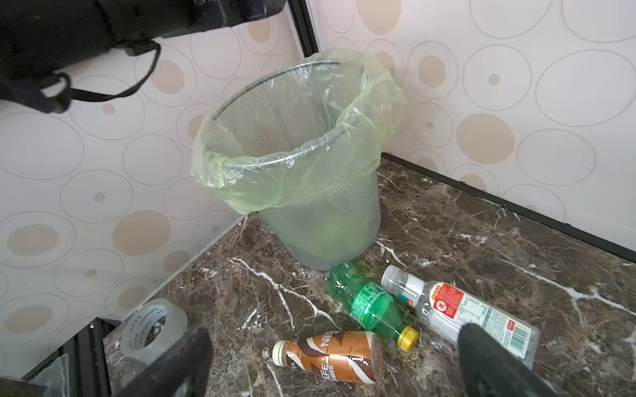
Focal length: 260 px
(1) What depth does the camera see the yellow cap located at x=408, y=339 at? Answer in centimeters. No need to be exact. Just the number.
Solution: 35
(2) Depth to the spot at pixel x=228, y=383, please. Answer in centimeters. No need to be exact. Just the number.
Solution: 43
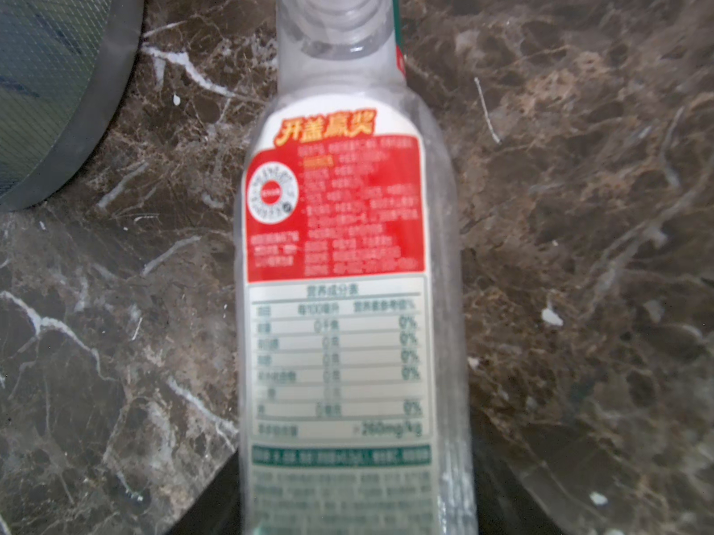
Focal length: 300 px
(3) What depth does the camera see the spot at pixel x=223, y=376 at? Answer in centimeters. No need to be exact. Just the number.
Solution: 15
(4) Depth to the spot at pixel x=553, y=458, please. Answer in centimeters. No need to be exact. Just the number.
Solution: 10
